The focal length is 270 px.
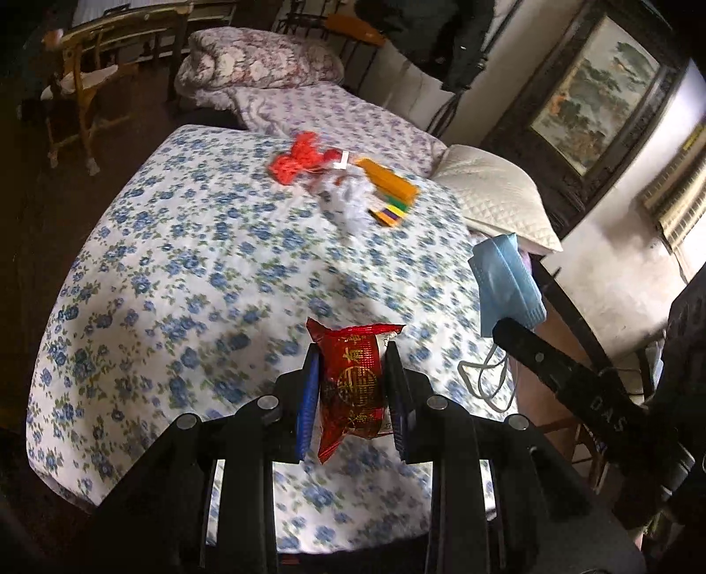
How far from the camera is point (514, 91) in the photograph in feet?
2.918

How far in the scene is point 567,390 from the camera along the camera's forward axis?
8.6cm

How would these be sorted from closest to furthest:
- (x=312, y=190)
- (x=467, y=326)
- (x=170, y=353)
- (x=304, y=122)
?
1. (x=170, y=353)
2. (x=467, y=326)
3. (x=312, y=190)
4. (x=304, y=122)

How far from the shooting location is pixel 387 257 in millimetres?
305

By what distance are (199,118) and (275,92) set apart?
61.3cm

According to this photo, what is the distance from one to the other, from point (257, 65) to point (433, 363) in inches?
50.25

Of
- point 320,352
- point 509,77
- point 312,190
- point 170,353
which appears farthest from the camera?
point 509,77

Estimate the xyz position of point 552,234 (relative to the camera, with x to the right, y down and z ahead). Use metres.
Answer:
(0.485, -0.118, 0.526)

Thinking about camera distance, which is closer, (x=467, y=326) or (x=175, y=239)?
(x=175, y=239)

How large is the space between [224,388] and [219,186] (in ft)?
0.734

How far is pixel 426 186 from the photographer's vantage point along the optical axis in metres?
0.443

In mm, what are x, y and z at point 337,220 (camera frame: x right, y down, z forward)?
(-18, -72, 309)

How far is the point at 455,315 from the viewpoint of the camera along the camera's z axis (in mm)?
292

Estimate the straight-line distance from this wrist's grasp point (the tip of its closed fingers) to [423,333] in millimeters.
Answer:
150

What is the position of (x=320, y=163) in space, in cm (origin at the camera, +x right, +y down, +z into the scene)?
(-4.2, -15.1, 32.0)

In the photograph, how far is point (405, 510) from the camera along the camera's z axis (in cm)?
15.8

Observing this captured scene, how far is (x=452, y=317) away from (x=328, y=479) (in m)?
0.210

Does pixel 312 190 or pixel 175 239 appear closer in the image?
pixel 175 239

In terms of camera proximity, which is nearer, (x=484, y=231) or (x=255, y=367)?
(x=255, y=367)

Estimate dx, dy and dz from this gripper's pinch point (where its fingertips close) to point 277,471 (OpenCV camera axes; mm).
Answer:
(-53, 97, 20)

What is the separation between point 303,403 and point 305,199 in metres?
0.273

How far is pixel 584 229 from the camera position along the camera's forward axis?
106.1cm

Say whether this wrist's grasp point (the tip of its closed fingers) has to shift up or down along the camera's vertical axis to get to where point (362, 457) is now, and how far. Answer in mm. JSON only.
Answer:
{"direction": "down", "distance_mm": 98}

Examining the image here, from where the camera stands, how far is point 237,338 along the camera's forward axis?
0.195 m

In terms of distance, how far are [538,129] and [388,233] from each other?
1154 millimetres

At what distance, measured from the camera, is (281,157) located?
0.998 ft

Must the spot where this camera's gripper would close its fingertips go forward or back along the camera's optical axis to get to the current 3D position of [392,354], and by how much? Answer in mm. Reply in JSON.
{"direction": "back", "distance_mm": 25}
